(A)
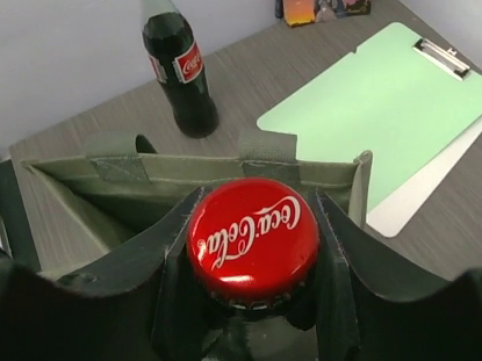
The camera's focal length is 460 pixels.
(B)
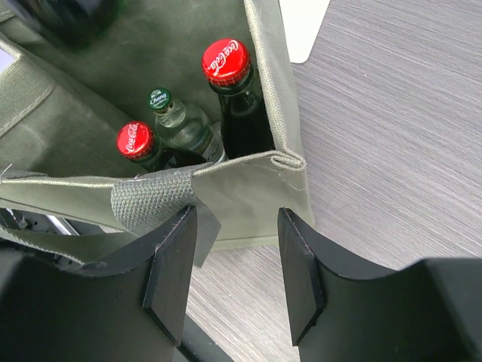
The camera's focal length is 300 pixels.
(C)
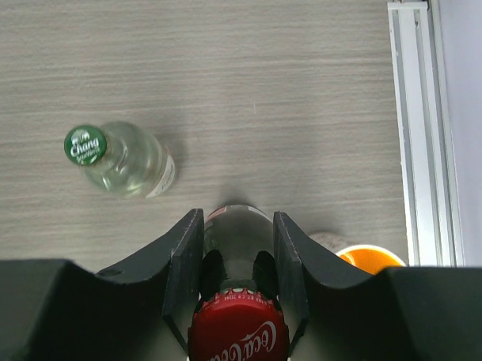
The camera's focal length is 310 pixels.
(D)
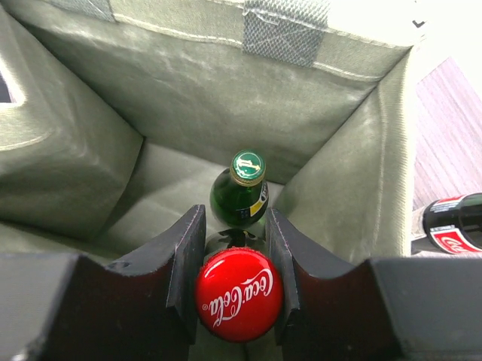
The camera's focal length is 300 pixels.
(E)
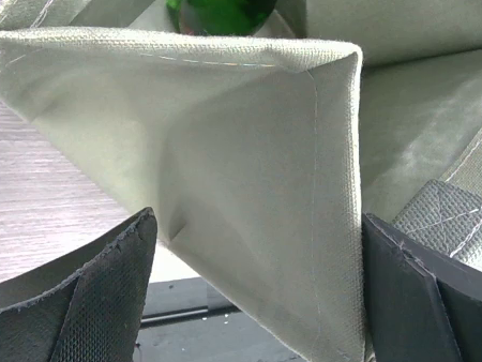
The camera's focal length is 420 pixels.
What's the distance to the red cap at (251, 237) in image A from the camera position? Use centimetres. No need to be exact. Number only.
10

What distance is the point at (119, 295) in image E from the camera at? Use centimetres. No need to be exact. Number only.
11

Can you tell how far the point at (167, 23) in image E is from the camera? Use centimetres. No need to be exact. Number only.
39

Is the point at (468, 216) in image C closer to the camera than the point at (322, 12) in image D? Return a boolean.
false

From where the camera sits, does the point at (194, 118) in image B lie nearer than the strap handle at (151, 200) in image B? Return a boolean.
false

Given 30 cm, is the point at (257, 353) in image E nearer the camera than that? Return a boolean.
false

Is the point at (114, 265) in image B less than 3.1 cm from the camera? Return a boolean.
false

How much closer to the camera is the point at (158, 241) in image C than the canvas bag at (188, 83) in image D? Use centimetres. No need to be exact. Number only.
13

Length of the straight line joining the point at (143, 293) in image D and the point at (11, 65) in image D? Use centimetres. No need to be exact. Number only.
15

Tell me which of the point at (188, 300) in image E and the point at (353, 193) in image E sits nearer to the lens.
point at (353, 193) in image E

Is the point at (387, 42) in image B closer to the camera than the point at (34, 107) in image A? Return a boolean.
true

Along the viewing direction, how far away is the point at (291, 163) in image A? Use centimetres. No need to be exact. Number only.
30

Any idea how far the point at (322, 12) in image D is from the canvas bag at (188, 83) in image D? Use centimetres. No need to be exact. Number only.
12

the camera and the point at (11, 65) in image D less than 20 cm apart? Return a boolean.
true

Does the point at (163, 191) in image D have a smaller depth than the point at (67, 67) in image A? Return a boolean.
true

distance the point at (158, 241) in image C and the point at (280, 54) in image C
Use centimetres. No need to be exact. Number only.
34

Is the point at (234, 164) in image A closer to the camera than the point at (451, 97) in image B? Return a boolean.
true

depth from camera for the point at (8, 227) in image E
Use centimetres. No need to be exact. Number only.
35

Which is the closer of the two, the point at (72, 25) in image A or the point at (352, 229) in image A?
point at (352, 229) in image A

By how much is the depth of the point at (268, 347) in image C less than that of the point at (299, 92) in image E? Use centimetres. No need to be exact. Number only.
5

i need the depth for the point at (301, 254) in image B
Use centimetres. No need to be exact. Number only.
9

